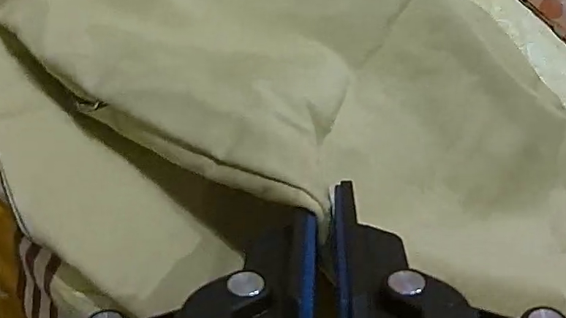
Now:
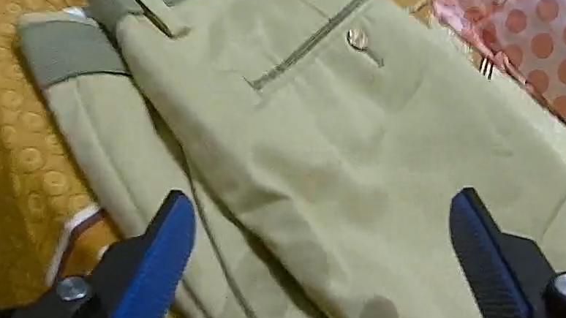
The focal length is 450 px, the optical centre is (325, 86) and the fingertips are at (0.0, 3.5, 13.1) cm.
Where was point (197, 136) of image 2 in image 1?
out of view
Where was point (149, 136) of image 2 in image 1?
out of view
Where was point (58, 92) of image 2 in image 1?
out of view
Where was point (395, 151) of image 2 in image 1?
out of view
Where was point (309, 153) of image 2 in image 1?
out of view
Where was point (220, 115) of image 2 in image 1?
out of view
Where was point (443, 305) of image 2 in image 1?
[212, 71]
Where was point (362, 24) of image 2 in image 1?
out of view
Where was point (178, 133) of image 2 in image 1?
out of view
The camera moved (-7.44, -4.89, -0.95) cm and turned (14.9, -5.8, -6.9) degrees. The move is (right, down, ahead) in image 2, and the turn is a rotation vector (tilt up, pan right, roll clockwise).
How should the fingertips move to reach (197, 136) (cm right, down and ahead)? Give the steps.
Same point in image 1: out of view, so can't triangulate
Depth ≈ 16.2 cm
Right of the camera ≈ -4.8 cm
Down from the camera ≈ 1.8 cm
Offset = (right, down, depth) − fingertips = (-4.8, 1.8, 16.2) − (0.0, 3.5, 13.1) = (-4.8, -1.7, 3.1) cm
Between the fingers? no
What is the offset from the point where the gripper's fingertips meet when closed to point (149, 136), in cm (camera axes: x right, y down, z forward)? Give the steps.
Same point in image 1: out of view, so can't triangulate
Depth ≈ 15.9 cm
Right of the camera ≈ -6.6 cm
Down from the camera ≈ 1.9 cm
Offset = (right, down, depth) − fingertips = (-6.6, 1.9, 15.9) − (0.0, 3.5, 13.1) = (-6.6, -1.6, 2.8) cm
Between the fingers? no
